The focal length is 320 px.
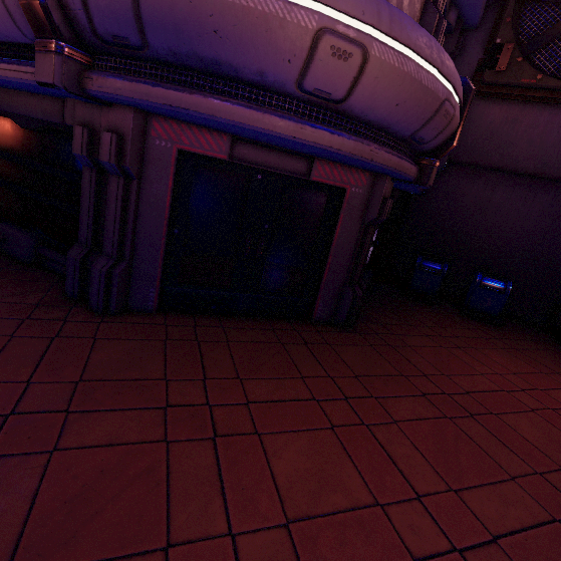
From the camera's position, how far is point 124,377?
3.67 metres

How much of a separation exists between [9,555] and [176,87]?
4094 millimetres

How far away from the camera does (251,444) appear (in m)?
3.22

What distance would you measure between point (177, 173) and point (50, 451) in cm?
357

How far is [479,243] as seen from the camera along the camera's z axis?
32.2 ft

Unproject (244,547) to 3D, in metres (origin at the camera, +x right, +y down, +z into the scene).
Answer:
(-0.26, 1.87, 2.36)

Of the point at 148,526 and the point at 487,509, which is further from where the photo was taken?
the point at 487,509

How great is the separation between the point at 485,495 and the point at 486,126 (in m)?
9.64

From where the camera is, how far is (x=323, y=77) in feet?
11.1

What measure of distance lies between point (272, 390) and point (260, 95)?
11.6ft

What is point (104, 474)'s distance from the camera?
2.61 m

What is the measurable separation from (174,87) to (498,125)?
31.3 feet

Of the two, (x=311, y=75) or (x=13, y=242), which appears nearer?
(x=311, y=75)

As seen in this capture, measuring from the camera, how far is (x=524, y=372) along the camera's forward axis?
20.6 ft

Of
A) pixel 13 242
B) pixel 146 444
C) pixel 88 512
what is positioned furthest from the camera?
pixel 13 242

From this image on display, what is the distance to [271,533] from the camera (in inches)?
98.0

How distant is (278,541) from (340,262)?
4.34 m

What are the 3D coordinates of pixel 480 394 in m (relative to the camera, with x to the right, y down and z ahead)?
(3.10, 1.76, 5.12)

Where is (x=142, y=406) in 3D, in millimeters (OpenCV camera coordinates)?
(-1416, 1279, 3336)

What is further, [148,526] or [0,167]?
[0,167]

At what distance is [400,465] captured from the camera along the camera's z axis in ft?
11.2

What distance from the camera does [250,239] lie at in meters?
5.32

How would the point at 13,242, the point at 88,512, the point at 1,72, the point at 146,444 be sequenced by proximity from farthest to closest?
the point at 13,242
the point at 1,72
the point at 146,444
the point at 88,512
